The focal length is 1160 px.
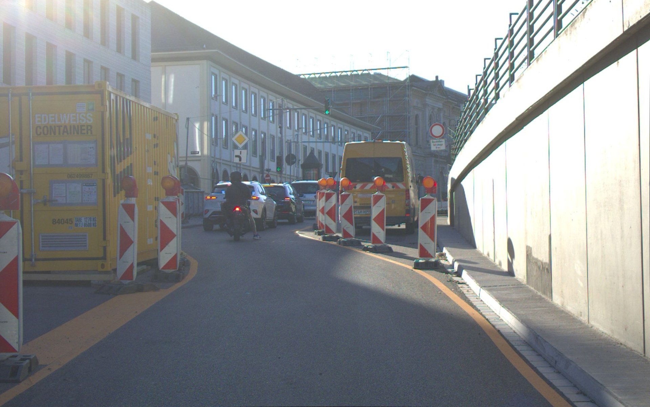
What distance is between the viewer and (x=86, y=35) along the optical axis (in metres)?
57.7

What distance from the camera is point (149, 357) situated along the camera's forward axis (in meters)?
9.87

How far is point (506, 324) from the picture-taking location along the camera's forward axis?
12411 mm

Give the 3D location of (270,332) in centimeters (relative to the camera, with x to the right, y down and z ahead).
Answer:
(-53, 132, 1160)

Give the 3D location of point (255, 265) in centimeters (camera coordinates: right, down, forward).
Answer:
(-117, 114, 2004)

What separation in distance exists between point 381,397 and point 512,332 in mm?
3750

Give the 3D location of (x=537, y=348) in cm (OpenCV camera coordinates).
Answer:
(196, 135, 1059)

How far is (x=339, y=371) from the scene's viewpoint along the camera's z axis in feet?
30.4

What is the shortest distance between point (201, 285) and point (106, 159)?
221 cm

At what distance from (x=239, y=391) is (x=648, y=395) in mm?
2849

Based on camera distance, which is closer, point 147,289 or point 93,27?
point 147,289

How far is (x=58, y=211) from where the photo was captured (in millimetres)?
16098

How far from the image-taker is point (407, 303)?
14.4 m

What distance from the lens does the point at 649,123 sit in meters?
8.90

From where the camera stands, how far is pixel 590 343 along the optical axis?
392 inches

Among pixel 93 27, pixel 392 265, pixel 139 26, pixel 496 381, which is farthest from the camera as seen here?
pixel 139 26

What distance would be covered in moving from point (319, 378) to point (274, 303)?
17.3ft

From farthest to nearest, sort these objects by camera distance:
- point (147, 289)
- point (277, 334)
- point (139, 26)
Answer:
point (139, 26) → point (147, 289) → point (277, 334)

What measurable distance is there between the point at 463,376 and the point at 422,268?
10.6 metres

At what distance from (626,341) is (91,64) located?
168ft

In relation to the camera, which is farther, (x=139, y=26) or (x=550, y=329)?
(x=139, y=26)

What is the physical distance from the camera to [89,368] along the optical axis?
9323 mm

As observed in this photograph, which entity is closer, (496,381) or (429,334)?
(496,381)
